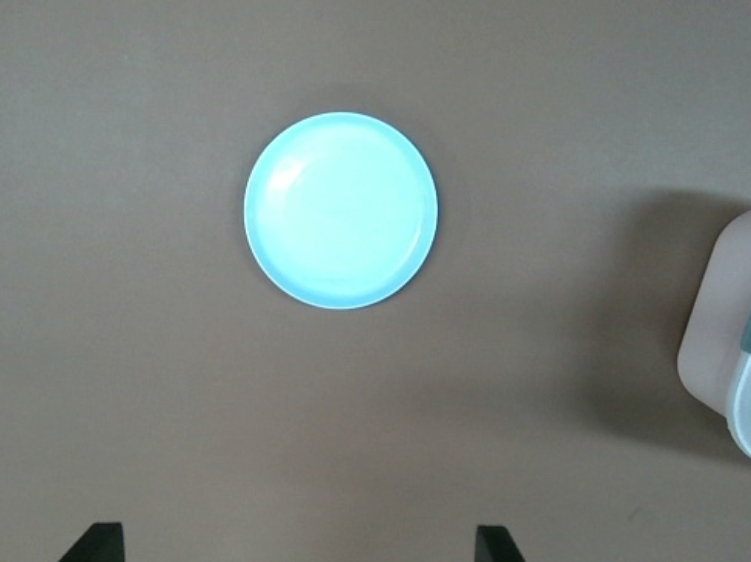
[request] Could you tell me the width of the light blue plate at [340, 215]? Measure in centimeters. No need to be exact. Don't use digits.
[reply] Eighteen centimetres
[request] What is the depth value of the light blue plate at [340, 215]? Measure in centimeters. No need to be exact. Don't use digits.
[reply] Fifty-eight centimetres
